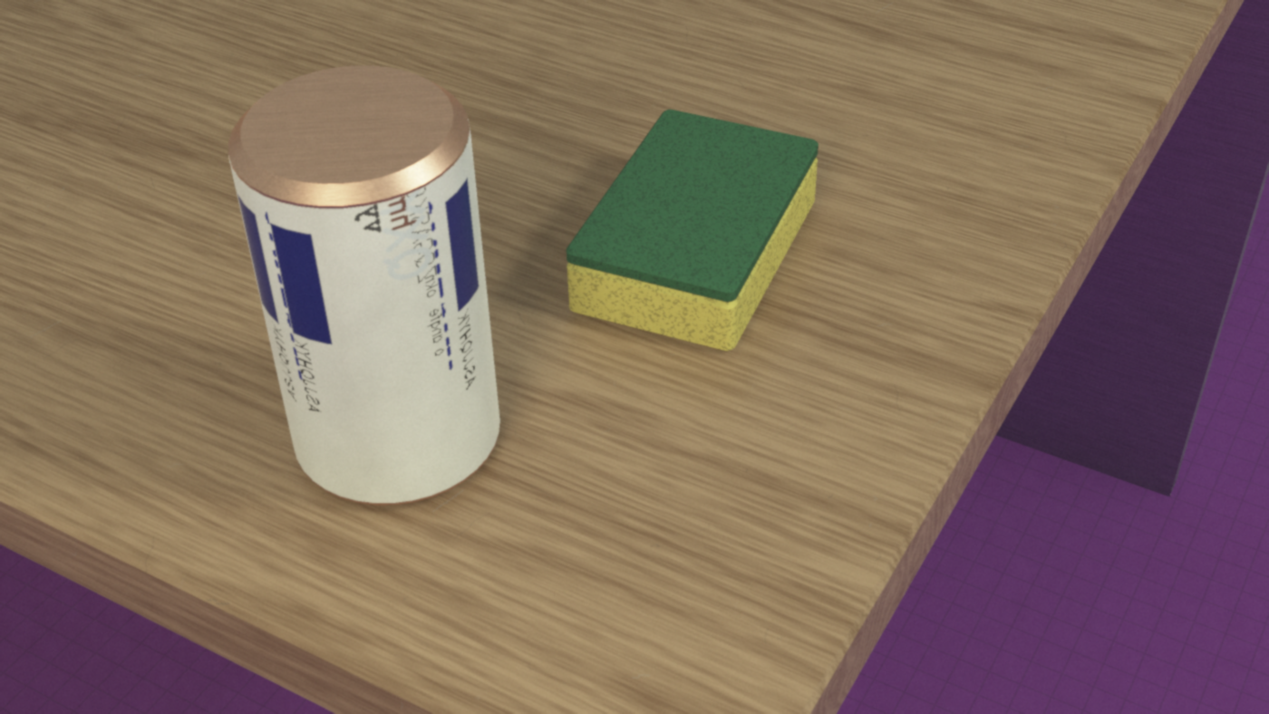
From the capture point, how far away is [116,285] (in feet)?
1.921

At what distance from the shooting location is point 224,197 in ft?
2.050

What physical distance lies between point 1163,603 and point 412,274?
94.6 centimetres

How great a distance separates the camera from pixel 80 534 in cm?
49.7

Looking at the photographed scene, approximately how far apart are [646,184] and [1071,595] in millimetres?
786

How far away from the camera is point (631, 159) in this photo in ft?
1.932

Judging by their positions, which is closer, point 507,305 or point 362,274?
point 362,274

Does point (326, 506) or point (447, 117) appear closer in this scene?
point (447, 117)

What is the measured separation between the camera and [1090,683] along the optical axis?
3.886ft

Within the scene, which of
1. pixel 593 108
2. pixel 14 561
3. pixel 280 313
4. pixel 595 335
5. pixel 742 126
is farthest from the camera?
pixel 14 561

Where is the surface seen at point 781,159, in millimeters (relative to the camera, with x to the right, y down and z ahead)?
(53, -72, 588)

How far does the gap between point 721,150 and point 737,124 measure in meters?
0.018

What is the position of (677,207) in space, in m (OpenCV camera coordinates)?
(0.015, -0.052, 0.567)

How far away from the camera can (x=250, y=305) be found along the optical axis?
0.576 m

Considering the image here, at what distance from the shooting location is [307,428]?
486mm

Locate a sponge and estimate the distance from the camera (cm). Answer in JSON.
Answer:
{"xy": [693, 228], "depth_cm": 55.8}

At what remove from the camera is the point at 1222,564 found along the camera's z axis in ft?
4.154

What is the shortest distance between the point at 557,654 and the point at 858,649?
89 millimetres
